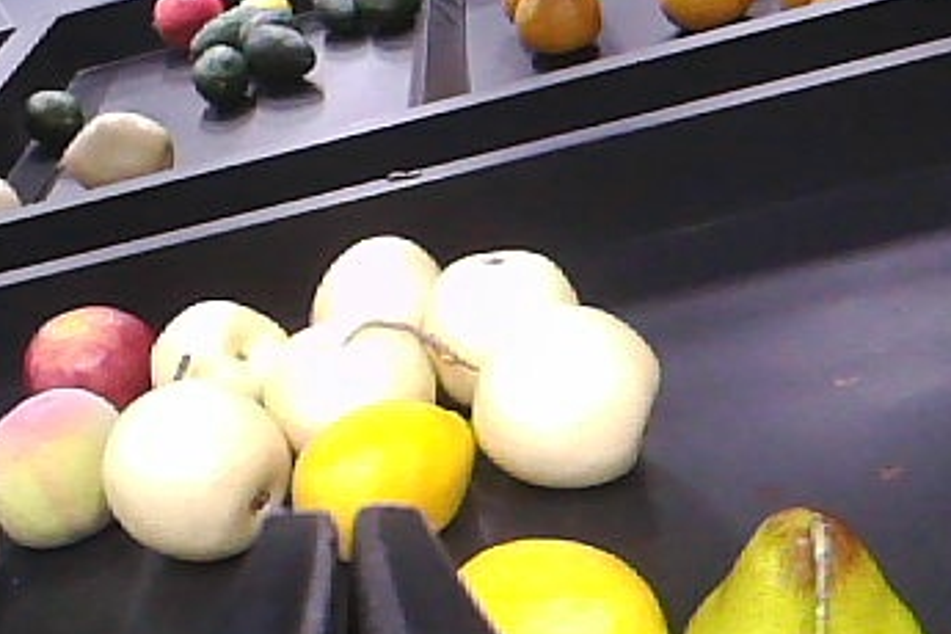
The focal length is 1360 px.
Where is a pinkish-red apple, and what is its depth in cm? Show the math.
Position in the image: (42, 450)
Edges: (38, 547), (50, 391)
Size in pixels = sqrt((50 - 38)^2 + (547 - 391)^2) = 156 px
True size: about 7.9 cm
Depth = focal length * true size / size in pixels = 1360 * 7.9 / 156 = 68.9 cm
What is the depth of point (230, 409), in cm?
62.3
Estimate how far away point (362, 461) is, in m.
0.580
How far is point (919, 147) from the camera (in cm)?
80.2
